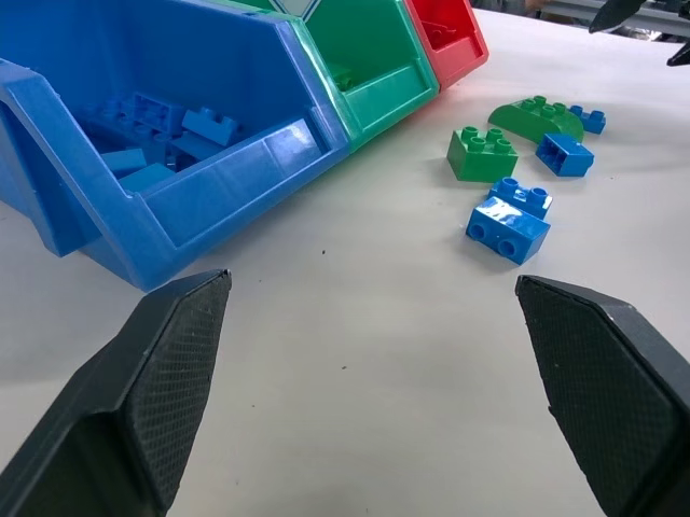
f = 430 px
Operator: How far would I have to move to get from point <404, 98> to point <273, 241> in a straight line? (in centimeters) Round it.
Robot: 14 cm
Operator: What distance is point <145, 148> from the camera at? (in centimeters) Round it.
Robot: 23 cm
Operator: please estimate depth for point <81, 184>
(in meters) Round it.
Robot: 0.13 m
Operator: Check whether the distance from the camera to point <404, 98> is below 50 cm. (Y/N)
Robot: Y
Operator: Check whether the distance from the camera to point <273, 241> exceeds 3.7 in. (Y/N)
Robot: Y
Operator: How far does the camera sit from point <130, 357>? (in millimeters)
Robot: 63 mm
